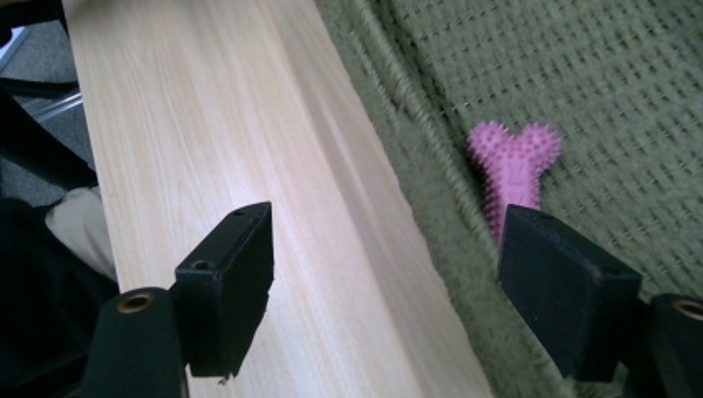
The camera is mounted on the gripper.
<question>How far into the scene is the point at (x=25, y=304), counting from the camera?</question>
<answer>33.5 centimetres.</answer>
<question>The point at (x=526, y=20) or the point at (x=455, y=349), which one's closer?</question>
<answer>The point at (x=455, y=349).</answer>
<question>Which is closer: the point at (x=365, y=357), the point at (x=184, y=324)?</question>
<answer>The point at (x=184, y=324).</answer>
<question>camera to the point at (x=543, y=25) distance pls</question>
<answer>28.2 centimetres.</answer>
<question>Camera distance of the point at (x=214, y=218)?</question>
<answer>28.3 centimetres.</answer>
